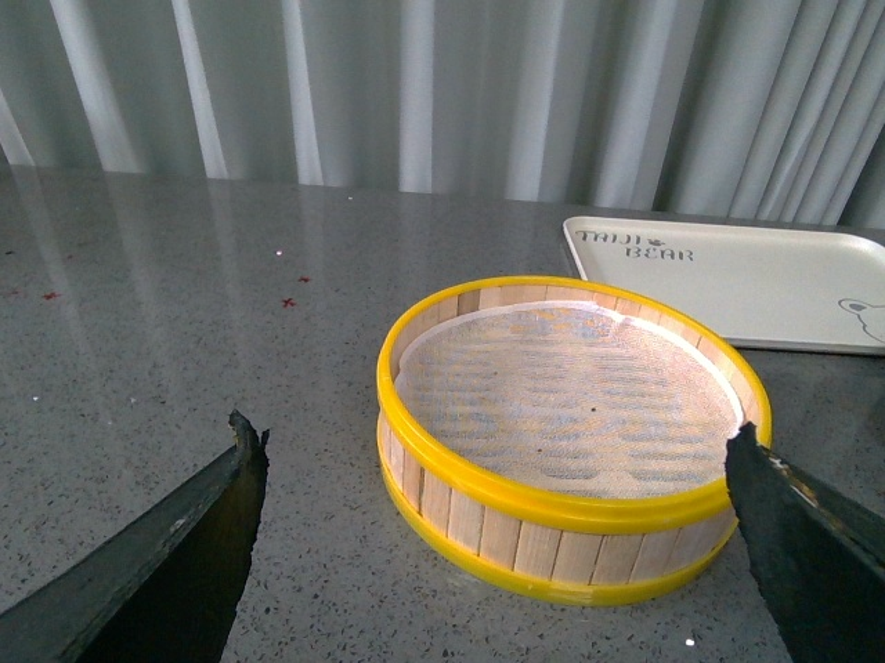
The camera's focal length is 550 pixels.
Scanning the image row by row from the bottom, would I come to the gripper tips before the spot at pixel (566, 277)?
Yes.
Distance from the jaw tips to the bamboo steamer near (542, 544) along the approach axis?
Still 90 millimeters.
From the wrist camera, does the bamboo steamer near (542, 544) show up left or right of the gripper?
I'm going with right.
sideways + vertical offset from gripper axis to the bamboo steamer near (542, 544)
It's 36 millimeters to the right and 133 millimeters down in the gripper's frame.
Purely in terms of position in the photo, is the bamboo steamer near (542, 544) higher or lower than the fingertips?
The bamboo steamer near (542, 544) is lower in the photo.
